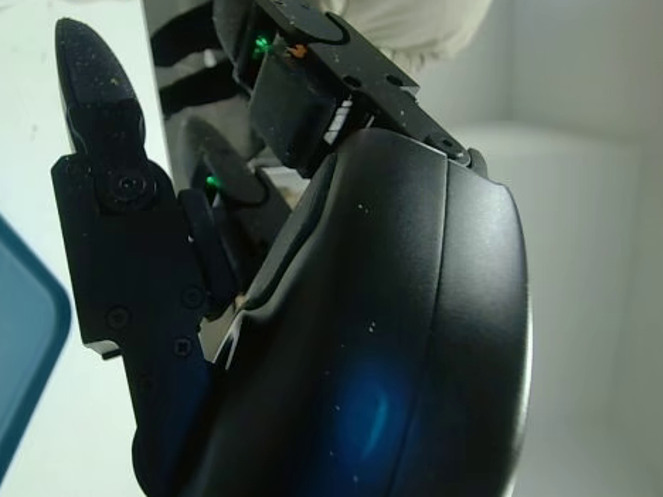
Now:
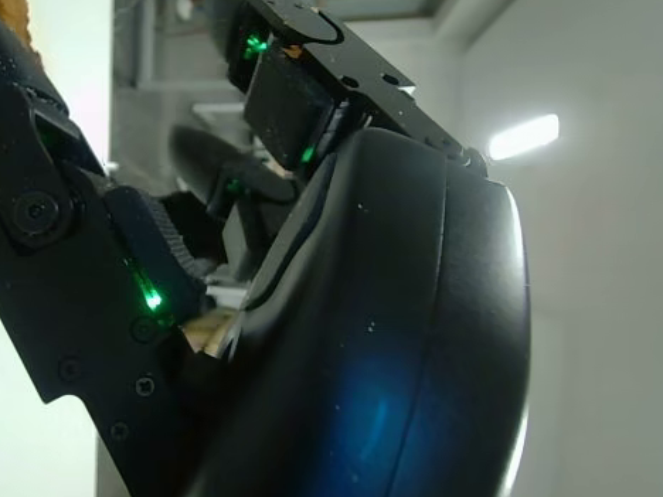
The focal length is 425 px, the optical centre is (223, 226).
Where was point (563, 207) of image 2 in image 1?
[639, 15]
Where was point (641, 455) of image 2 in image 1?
out of view
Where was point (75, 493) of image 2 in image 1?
hidden
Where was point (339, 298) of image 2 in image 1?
on the gripper
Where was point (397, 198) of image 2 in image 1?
on the gripper
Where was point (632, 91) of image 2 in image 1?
out of view
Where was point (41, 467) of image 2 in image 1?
hidden
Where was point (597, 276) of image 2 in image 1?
out of view
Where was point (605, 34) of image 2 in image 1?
out of view
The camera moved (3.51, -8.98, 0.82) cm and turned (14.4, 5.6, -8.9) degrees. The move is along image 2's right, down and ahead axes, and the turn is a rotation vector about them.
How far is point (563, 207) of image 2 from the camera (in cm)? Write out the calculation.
Match in image 1: (639, 15)
Lens distortion: too large to triangulate
Depth ≈ 334.0 cm
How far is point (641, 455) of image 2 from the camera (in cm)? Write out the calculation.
Match in image 1: out of view, so can't triangulate
Depth ≈ 265.0 cm
